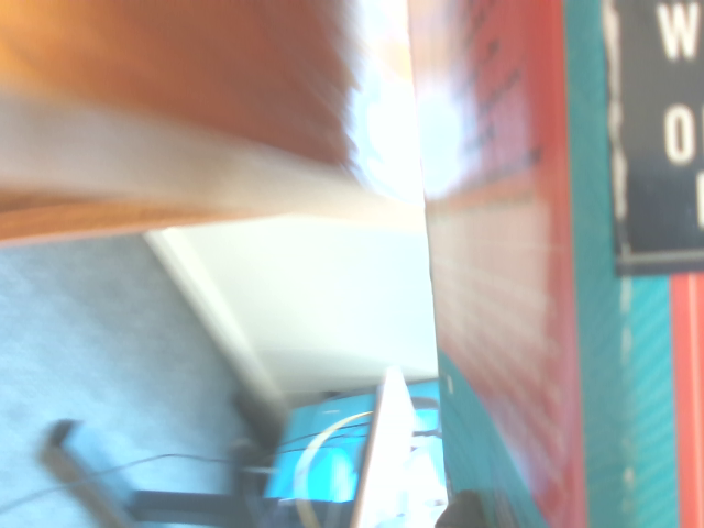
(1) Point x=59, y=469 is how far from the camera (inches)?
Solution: 57.7 in.
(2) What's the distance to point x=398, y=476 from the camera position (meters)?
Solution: 1.265 m.
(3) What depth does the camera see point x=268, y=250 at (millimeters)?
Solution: 1876 mm.
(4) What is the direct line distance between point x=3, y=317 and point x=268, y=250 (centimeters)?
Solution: 71.4 cm.
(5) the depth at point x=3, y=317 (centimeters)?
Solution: 135.0 cm.
